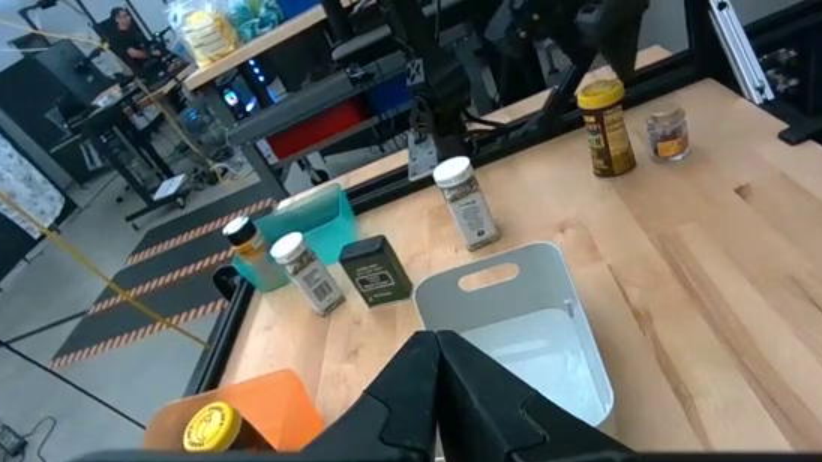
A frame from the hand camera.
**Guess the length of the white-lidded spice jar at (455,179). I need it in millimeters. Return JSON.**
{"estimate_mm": 113}

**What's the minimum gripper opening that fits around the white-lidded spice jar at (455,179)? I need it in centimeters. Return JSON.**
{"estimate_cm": 4}

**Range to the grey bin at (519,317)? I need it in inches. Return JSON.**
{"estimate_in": 19}

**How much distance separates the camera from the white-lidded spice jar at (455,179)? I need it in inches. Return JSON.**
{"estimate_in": 21}

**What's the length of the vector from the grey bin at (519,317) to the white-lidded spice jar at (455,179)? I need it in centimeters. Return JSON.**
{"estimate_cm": 17}

